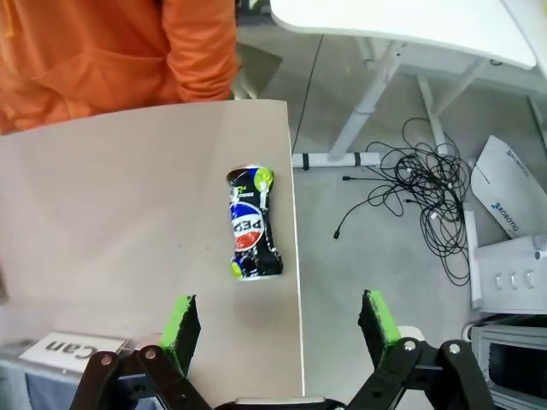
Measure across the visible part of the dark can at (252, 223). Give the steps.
Real size ≈ 10.8 cm
Opposite edges: (247, 166), (258, 278)
Size in the image = sqrt((258 - 247)^2 + (278 - 166)^2) = 113 px
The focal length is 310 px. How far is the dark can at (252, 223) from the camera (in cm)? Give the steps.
Distance from the camera = focal length * real size / size in the image = 310 * 10.8 / 113 = 29.6 cm
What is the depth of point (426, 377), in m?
0.09
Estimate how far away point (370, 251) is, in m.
1.19
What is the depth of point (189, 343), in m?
0.12
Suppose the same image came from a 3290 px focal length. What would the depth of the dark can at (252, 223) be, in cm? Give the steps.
Distance from the camera = focal length * real size / size in the image = 3290 * 10.8 / 113 = 314.4 cm
